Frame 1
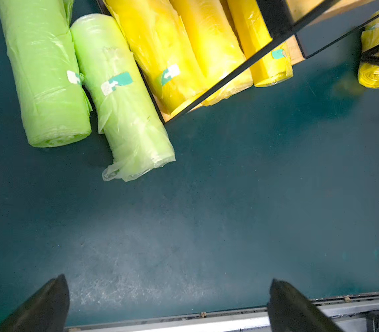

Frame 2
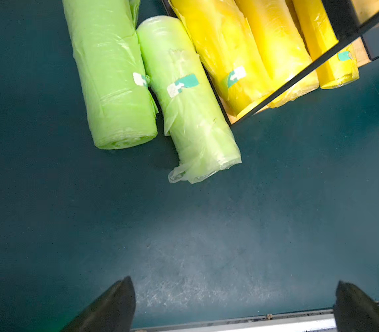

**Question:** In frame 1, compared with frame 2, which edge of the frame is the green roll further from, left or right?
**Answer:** right

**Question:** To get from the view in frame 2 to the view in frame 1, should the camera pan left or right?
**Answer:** right

